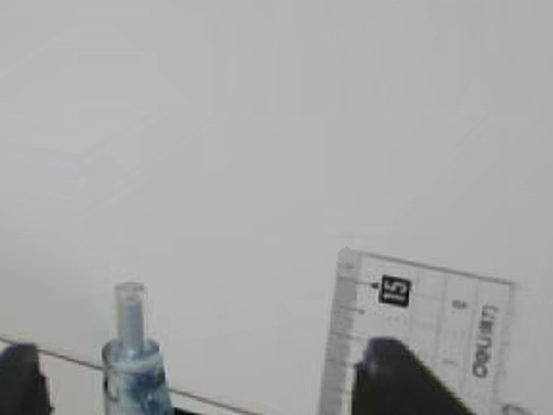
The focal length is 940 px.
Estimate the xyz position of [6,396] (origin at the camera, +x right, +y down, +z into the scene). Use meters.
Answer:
(-0.029, 0.020, 0.101)

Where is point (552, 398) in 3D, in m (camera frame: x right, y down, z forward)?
(0.086, 0.060, 0.307)

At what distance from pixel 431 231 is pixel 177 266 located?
98 mm

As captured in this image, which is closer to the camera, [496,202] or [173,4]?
[496,202]

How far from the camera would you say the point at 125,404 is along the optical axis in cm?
16.7

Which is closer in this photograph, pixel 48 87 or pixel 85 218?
pixel 85 218

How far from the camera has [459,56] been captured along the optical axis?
466mm

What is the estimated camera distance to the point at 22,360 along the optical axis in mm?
112

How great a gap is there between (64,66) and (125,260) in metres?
0.155

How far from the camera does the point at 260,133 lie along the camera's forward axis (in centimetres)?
42.3

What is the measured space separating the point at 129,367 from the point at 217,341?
16.4cm

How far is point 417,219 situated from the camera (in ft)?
1.226

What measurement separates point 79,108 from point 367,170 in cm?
14.4

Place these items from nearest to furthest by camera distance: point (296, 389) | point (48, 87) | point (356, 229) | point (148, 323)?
point (296, 389), point (148, 323), point (356, 229), point (48, 87)

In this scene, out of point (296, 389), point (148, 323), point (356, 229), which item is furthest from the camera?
point (356, 229)

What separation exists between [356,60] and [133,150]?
0.408ft

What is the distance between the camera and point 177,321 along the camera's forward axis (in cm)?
33.8

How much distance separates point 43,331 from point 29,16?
0.804 feet

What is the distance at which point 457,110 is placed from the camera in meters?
0.430

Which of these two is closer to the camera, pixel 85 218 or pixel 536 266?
pixel 536 266

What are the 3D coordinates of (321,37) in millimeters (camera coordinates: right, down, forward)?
(23, -88, 487)

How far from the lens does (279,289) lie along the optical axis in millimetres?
348

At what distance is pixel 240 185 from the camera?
0.395 meters
